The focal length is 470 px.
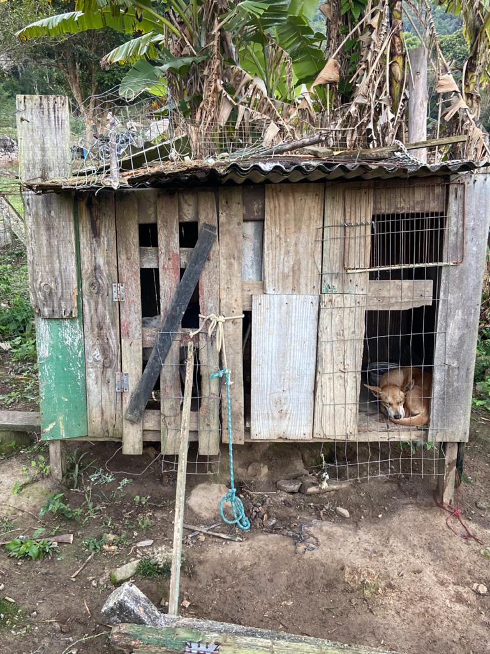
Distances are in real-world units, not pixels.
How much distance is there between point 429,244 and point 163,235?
2579 mm

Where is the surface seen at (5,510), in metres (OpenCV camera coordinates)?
(-2.09, 1.60, 4.13)

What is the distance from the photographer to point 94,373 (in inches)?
158

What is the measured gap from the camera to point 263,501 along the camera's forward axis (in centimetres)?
442

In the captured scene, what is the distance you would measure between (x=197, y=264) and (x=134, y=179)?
794 mm

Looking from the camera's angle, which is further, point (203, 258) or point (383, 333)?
point (383, 333)

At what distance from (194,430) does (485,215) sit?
2951 mm

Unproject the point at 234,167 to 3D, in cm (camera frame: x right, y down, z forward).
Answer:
(-7, -107, 319)

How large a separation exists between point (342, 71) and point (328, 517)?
464cm

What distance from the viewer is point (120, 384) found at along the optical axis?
4004 mm

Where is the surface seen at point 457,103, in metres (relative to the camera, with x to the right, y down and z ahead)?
(2.14, -2.25, 4.76)

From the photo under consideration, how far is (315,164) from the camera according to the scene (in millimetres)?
3287

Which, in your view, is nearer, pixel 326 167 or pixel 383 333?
pixel 326 167

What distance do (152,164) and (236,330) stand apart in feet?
5.61

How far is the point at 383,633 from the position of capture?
3.20 metres

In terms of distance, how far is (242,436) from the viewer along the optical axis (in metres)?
4.09

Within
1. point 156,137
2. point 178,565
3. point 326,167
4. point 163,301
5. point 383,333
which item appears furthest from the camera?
point 383,333

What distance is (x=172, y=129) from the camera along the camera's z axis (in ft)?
15.1

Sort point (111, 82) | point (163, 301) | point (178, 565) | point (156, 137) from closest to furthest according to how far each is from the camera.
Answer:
1. point (178, 565)
2. point (163, 301)
3. point (156, 137)
4. point (111, 82)

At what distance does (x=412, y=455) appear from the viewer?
4867 mm

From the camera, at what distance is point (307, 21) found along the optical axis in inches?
230

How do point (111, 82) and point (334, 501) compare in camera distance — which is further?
point (111, 82)

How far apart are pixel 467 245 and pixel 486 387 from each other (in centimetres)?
353
